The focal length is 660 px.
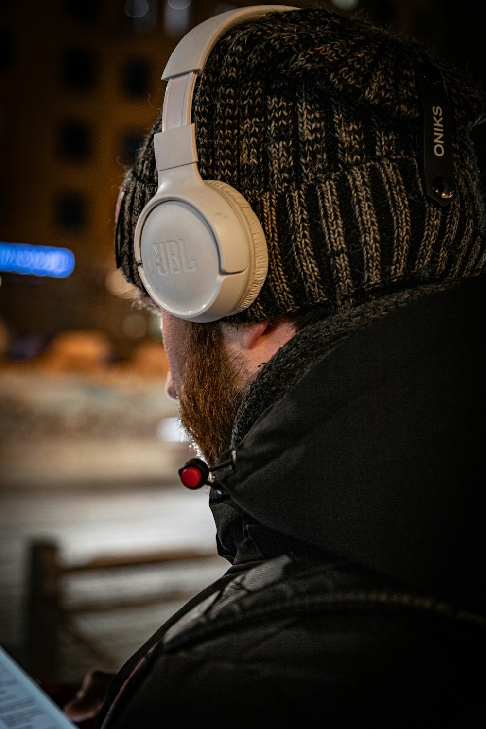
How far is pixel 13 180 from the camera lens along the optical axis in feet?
45.8

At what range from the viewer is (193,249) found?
80 cm

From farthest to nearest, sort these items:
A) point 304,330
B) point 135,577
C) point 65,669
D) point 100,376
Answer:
point 100,376 → point 135,577 → point 65,669 → point 304,330

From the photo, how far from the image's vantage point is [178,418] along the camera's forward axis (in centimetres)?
100

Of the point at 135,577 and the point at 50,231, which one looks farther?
the point at 50,231

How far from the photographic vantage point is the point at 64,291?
11.4 metres

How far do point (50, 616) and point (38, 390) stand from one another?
4.41 meters

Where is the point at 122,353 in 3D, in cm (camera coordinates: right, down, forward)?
(-195, -18, 1062)

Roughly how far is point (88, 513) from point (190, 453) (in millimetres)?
1710

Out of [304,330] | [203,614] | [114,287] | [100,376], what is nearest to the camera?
[203,614]

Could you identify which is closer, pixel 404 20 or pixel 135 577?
pixel 135 577

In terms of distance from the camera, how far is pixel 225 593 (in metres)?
0.67

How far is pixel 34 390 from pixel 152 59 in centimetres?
1049

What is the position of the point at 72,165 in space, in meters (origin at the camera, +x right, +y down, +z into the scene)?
(-3.75, -4.38, 14.45)

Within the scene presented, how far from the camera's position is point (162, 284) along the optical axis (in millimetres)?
850

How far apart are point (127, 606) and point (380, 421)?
7.26 ft

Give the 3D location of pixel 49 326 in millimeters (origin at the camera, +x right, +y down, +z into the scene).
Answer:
(-3309, -652, 11211)

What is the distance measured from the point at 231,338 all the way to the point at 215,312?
0.08 m

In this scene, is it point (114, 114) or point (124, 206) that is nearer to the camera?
point (124, 206)

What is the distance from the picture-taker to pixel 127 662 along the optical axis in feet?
2.39

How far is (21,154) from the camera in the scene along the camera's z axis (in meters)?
13.9

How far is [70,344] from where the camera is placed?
773cm

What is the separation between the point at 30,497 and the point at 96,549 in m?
1.98
